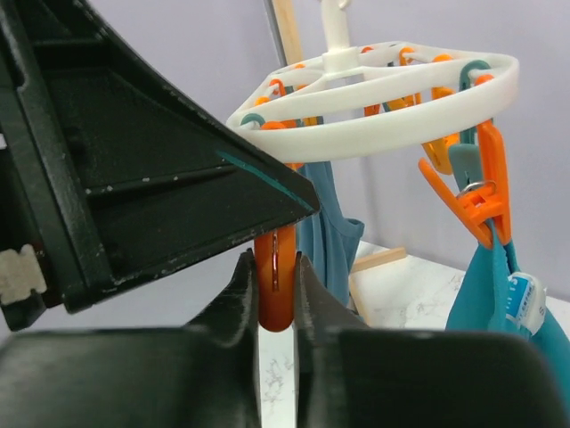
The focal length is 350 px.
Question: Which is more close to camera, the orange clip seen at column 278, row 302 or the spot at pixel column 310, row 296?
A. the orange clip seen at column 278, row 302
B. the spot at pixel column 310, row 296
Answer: B.

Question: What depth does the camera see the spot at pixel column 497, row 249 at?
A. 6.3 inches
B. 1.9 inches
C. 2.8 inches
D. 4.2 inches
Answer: A.

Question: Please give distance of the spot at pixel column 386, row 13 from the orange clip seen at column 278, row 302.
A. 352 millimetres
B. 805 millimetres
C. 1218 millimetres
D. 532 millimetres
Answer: D.

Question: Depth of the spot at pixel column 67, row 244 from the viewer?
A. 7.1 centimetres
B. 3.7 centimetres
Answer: A.

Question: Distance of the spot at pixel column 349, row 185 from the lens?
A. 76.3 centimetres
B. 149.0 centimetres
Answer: A.

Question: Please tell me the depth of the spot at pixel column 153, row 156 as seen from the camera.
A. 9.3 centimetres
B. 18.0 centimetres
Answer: A.

